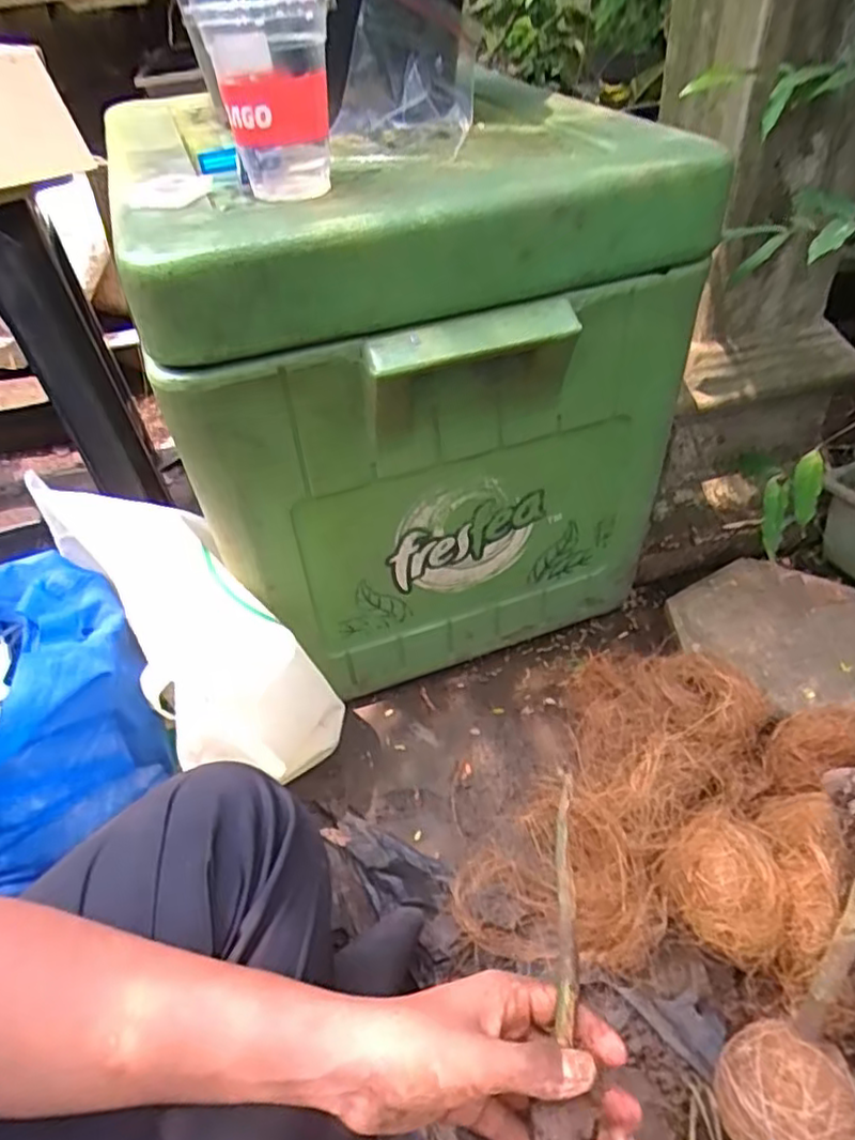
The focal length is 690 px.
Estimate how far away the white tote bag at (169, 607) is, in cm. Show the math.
Opposite edges: (85, 493), (295, 780)
Actual size ≈ 31.7 cm
Apparent size = sqrt((295 - 85)^2 + (780 - 493)^2) = 356 px
Depth = focal length * actual size / apparent size = 690 * 31.7 / 356 = 61.4 cm
